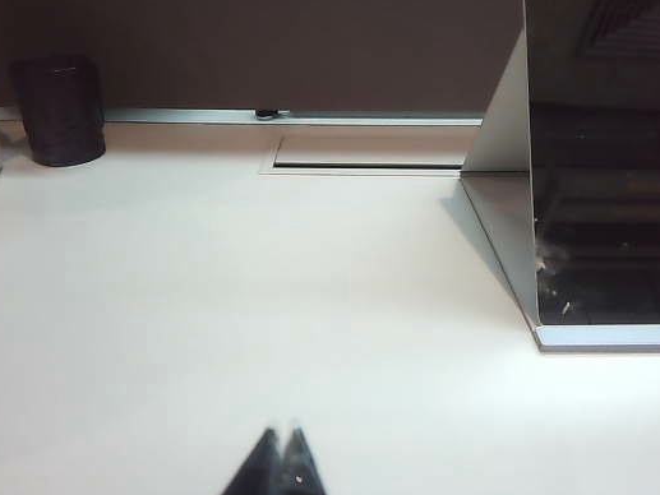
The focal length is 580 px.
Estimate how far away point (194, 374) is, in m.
0.33
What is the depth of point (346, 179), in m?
0.58
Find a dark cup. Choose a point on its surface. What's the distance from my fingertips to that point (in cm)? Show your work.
Where the fingertips would meet: at (284, 454), depth: about 9.5 cm
Dark cup: at (59, 110), depth: about 58.9 cm
Ahead = object depth - fingertip depth = 58.9 - 9.5 = 49.4 cm
Right of the fingertips: about -27.6 cm
Down from the fingertips: about -15.1 cm
Total distance = sqrt(ahead^2 + right^2 + down^2) = sqrt(49.4^2 + (-27.6)^2 + (-15.1)^2) = 58.6 cm
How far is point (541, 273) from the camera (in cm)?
37.2
